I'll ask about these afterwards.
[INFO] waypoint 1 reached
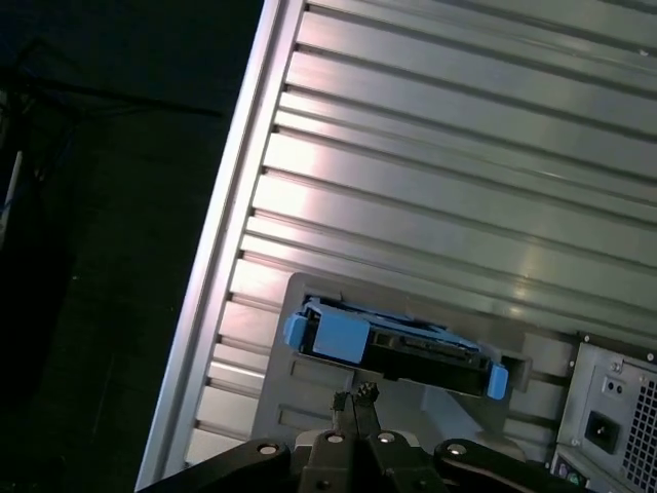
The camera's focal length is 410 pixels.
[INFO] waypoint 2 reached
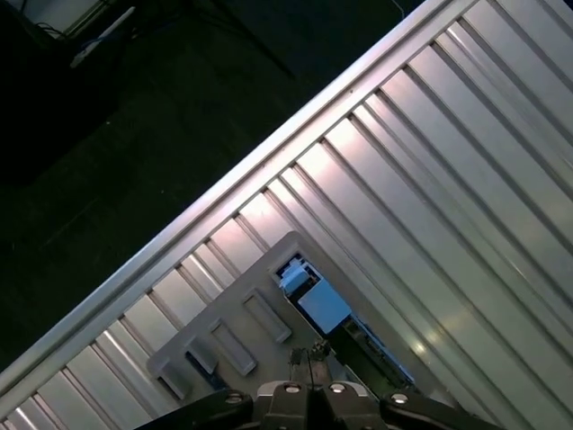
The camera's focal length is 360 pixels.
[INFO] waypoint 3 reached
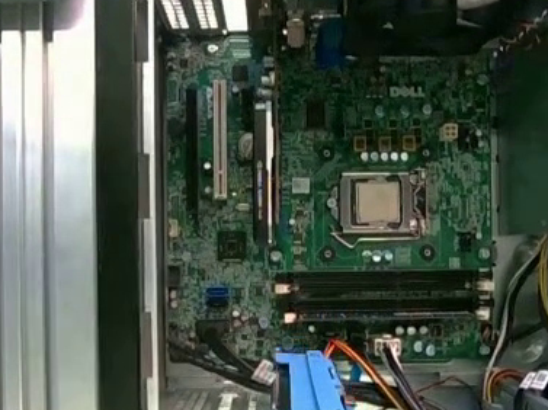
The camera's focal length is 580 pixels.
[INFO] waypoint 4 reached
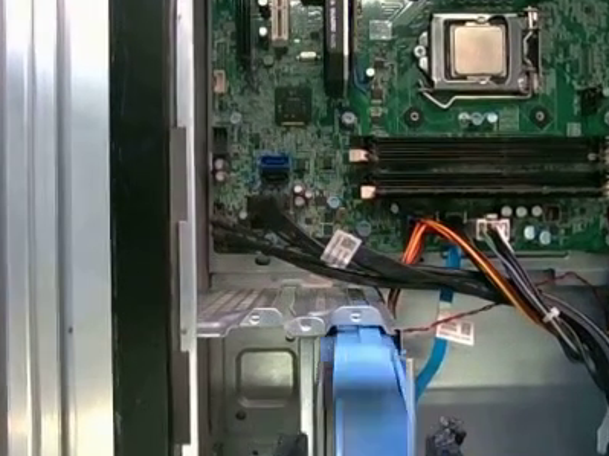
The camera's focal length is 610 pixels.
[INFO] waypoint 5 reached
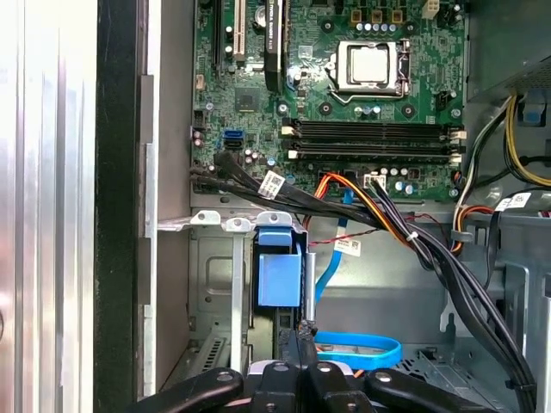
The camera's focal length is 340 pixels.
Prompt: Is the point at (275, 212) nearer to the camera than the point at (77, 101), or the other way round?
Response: point at (275, 212)

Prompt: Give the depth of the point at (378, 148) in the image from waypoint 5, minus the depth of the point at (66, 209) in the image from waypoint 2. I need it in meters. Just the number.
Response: -0.876

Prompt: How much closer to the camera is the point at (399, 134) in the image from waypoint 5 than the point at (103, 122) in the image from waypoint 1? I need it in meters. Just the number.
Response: 0.898

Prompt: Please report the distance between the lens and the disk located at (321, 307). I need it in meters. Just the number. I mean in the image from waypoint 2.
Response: 0.209

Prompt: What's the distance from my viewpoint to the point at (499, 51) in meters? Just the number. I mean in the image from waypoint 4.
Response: 0.347

